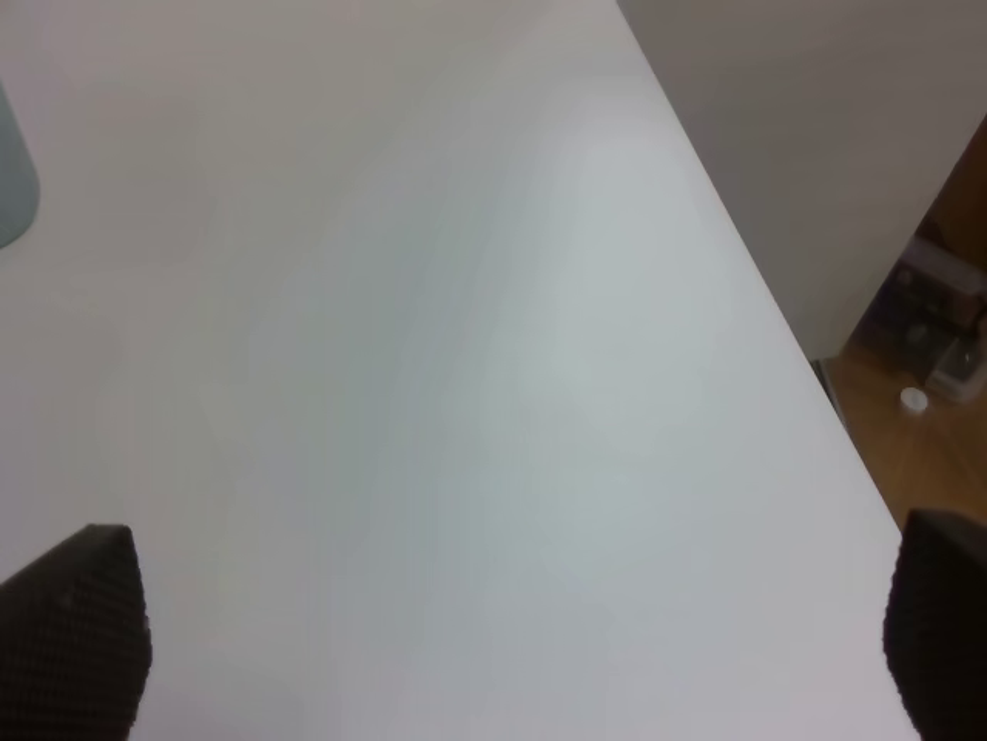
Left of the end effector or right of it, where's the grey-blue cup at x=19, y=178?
left

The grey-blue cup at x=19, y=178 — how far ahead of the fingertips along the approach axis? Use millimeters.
357

